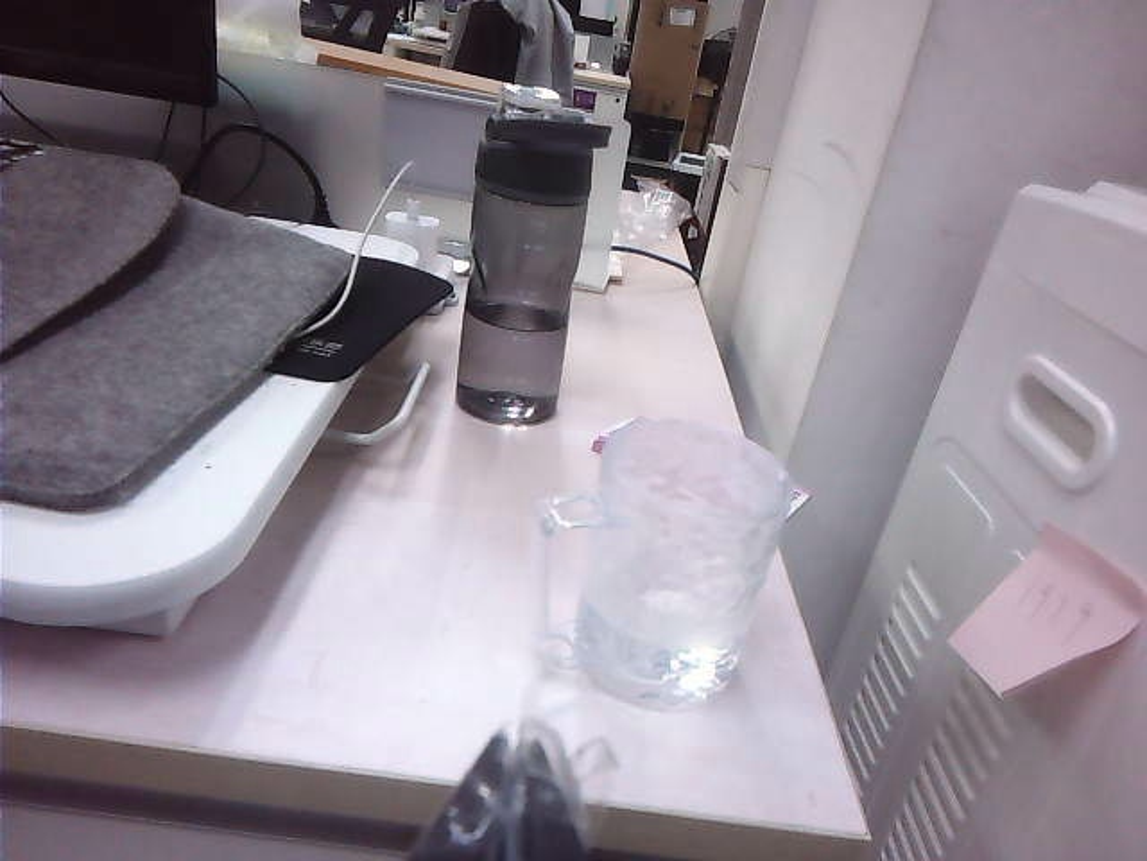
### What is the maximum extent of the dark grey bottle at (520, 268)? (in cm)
19.6 centimeters

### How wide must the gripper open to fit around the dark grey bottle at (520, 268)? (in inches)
2.6 inches

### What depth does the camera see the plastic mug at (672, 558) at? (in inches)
12.3 inches

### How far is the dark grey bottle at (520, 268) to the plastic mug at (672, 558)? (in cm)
23.4 centimeters

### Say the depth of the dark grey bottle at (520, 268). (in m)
0.480 meters

